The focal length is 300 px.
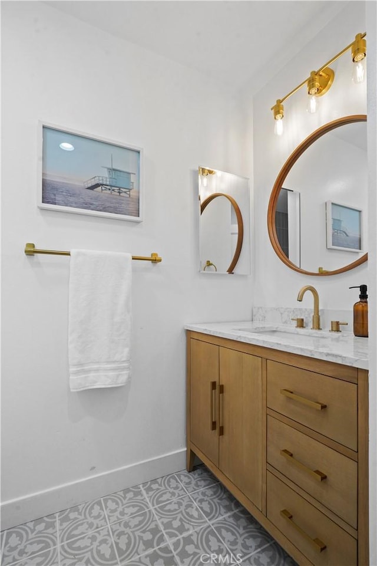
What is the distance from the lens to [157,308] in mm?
1687

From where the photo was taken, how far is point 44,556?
114cm

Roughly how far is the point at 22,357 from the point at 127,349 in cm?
46

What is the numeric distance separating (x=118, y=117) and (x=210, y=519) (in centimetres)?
200

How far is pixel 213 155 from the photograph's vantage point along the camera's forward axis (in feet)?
6.25

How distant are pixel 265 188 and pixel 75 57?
1265 millimetres

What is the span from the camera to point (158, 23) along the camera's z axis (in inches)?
61.0

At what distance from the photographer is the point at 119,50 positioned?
1.62 meters

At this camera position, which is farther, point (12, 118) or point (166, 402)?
point (166, 402)

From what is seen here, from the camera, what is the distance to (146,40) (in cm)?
165

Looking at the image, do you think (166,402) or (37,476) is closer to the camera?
(37,476)

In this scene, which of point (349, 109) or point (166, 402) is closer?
point (349, 109)

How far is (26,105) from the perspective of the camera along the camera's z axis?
1.38 m

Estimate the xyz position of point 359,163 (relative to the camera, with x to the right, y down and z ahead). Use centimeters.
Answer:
(79, -55, 138)

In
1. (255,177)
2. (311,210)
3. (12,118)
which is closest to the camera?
(12,118)

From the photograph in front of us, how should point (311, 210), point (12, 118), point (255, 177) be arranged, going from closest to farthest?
point (12, 118) → point (311, 210) → point (255, 177)

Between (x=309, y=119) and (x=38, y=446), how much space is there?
2127 millimetres

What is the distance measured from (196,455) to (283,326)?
0.88 metres

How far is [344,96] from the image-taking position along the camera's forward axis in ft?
4.71

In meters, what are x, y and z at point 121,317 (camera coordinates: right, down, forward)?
(-0.33, 0.17, 1.47)

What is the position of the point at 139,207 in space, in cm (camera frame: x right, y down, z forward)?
(-27, -41, 162)

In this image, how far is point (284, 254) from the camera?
69.9 inches

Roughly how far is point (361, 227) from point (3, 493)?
1980mm
